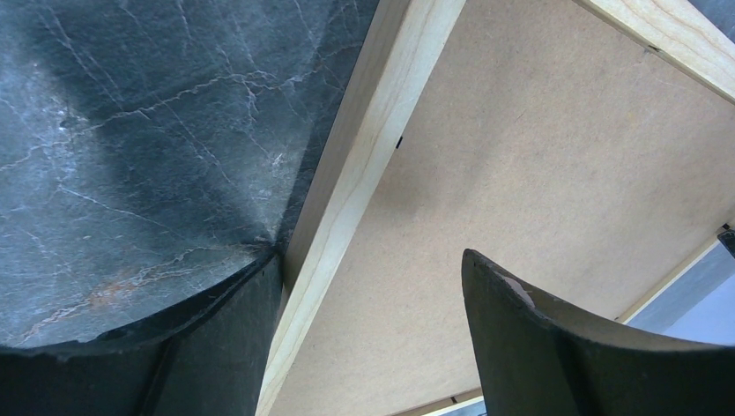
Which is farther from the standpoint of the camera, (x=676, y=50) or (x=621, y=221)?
(x=621, y=221)

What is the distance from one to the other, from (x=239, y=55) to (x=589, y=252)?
258mm

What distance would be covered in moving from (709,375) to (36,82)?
0.13 metres

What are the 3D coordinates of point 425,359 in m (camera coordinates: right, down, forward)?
(0.041, 0.106, 0.265)

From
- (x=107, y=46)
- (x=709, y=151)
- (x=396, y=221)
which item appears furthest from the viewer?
(x=709, y=151)

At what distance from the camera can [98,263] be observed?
0.392 feet

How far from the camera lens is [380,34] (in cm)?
10.3

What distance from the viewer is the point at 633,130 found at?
18.3 cm

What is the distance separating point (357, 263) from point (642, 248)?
270 millimetres

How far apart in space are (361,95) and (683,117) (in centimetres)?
18.9

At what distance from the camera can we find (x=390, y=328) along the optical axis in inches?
8.42

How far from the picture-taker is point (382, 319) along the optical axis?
0.666 feet

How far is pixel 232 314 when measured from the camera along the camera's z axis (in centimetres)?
9.7

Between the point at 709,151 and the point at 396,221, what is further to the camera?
the point at 709,151

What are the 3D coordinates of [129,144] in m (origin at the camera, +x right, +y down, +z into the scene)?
(-0.062, -0.017, 0.100)

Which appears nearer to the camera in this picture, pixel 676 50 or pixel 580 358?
pixel 580 358

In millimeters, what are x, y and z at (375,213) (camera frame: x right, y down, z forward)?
(3, 2, 147)

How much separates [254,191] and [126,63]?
50 mm

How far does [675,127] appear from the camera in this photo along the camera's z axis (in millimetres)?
199

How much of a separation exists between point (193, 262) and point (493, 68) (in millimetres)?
122

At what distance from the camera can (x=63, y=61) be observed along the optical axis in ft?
0.27

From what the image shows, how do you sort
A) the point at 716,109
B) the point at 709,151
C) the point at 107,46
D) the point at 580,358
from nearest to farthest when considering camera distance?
the point at 580,358, the point at 107,46, the point at 716,109, the point at 709,151

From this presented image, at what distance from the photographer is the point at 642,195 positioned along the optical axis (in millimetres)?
237
